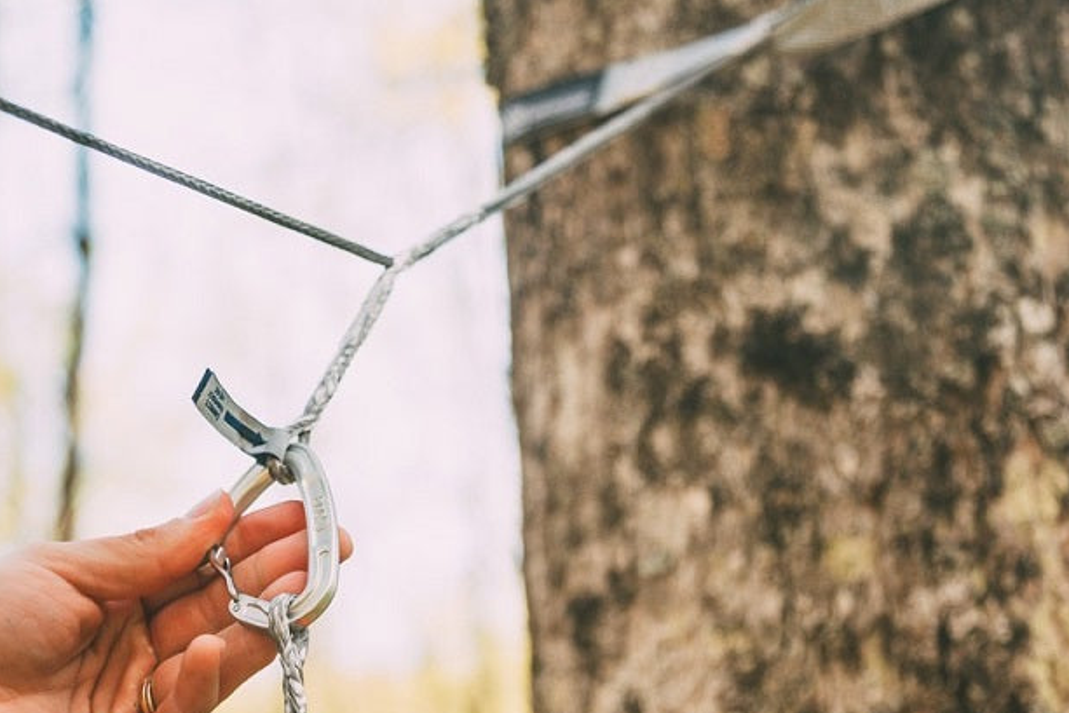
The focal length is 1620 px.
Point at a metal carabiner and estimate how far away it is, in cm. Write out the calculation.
Pixel: (253, 482)
Edge pixels: (215, 373), (309, 624)
Apparent size = sqrt((309 - 215)^2 + (624 - 373)^2) = 268 px
Real size: about 10.5 cm
Distance = focal length * real size / apparent size = 1620 * 10.5 / 268 = 63.5 cm
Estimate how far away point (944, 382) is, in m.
0.712
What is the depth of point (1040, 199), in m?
0.724
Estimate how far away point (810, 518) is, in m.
0.717
